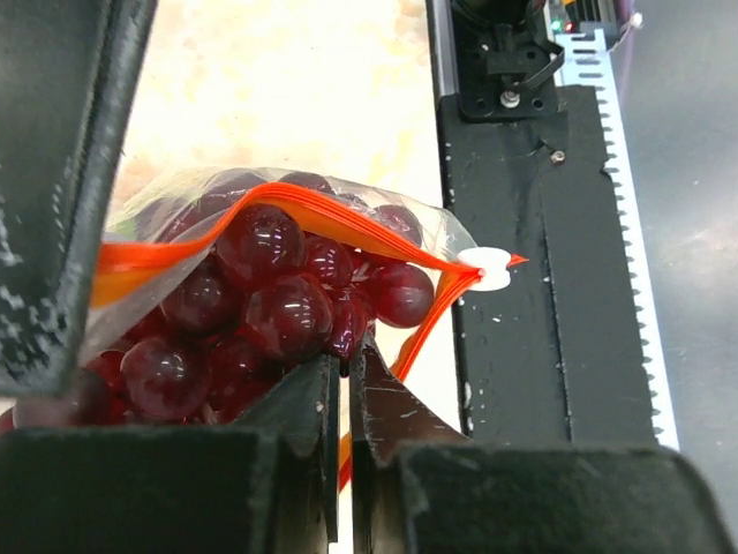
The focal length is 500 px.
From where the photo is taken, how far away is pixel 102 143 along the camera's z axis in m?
0.07

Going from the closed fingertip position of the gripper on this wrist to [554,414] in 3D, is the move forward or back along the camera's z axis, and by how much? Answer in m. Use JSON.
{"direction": "forward", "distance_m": 0.163}

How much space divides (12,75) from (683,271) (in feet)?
1.25

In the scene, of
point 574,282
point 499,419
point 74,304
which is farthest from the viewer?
point 574,282

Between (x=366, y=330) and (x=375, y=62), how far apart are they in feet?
0.96

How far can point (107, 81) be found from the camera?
0.210ft

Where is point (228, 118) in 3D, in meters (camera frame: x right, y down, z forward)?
(-0.099, -0.112, 0.347)

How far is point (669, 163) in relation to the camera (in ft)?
1.19

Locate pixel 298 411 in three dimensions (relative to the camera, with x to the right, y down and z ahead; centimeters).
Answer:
(-1.2, 2.3, 8.4)

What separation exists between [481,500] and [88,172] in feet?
0.21

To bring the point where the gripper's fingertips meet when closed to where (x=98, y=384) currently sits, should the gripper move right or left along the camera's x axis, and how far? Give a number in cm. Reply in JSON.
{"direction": "left", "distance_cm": 5.7}

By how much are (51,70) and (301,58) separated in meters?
0.33

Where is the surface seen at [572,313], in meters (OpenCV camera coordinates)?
(0.131, 0.023, 0.327)

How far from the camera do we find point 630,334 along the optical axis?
0.33m

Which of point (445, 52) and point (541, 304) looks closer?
point (541, 304)

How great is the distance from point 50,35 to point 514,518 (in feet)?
0.25

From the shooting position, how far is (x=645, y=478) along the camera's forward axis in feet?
0.11

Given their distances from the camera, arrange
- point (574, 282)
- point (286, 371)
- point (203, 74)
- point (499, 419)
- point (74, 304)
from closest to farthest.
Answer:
point (74, 304) < point (286, 371) < point (499, 419) < point (574, 282) < point (203, 74)

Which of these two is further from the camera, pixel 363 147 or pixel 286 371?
pixel 363 147

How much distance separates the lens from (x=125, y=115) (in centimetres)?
6.6

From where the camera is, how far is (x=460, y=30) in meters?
0.37

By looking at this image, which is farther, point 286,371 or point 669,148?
point 669,148

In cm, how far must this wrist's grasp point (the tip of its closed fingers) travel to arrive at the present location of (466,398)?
18.6

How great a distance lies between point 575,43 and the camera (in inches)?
14.98

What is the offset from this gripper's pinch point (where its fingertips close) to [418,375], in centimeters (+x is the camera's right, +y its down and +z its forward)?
(3.8, 4.2, 16.5)

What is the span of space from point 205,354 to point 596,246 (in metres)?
0.29

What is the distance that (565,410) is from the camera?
0.31 meters
